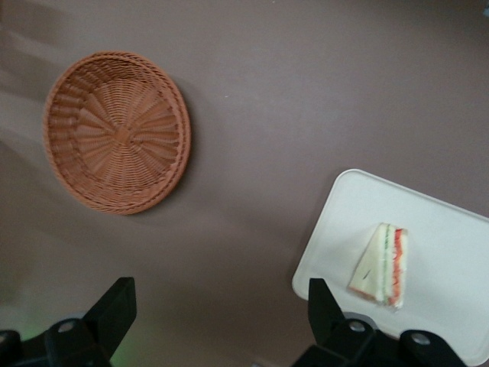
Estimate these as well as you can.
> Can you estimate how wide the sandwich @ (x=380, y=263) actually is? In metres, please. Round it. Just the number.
0.08
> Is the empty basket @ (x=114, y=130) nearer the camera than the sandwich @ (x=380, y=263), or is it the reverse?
sandwich
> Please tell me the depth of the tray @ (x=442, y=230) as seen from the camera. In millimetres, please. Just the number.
527
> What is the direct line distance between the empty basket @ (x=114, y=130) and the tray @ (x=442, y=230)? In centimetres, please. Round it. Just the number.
64
